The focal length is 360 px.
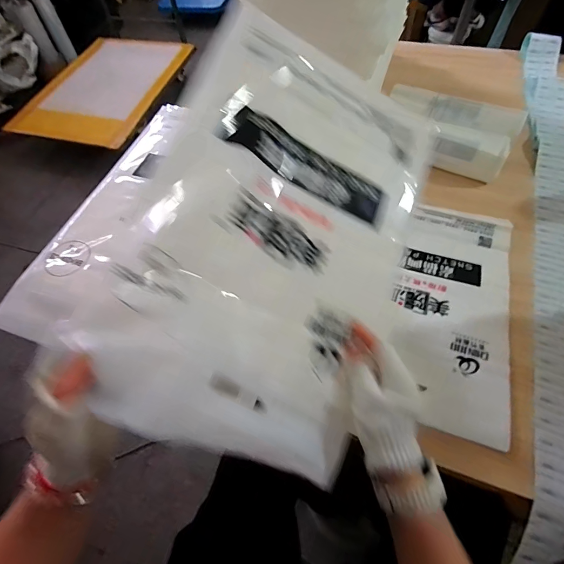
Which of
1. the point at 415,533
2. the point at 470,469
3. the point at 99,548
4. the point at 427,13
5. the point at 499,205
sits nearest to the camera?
the point at 415,533

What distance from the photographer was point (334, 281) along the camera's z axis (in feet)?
1.255

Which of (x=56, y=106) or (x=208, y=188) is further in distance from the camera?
(x=56, y=106)

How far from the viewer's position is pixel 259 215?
353mm

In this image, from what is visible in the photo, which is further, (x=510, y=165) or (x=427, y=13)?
(x=427, y=13)

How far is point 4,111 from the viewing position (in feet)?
6.695

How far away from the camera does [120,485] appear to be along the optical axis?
3.902 ft

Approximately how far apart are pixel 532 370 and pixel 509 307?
0.109 meters

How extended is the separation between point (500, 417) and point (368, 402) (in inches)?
13.05

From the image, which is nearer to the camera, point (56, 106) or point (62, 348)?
point (62, 348)

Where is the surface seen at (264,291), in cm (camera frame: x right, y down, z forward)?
(-1.8, 0.8, 34.6)

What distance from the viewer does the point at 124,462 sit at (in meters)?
1.215

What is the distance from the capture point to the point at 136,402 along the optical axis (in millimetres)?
249

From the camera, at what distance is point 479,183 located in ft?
2.623

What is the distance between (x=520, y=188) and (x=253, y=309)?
741mm

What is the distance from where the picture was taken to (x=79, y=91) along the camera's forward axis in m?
1.964

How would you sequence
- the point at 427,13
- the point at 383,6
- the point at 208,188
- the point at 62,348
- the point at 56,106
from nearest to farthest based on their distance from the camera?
the point at 62,348 → the point at 208,188 → the point at 383,6 → the point at 56,106 → the point at 427,13

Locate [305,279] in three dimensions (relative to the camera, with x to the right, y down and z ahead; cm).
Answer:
(2.2, -0.4, 36.9)

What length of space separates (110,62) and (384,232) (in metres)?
2.371

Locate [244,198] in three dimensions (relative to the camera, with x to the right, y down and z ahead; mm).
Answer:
(-38, -84, 345)

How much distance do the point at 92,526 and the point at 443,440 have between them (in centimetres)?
113.5

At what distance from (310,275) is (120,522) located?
1.235m

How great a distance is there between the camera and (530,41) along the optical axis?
1.022 m
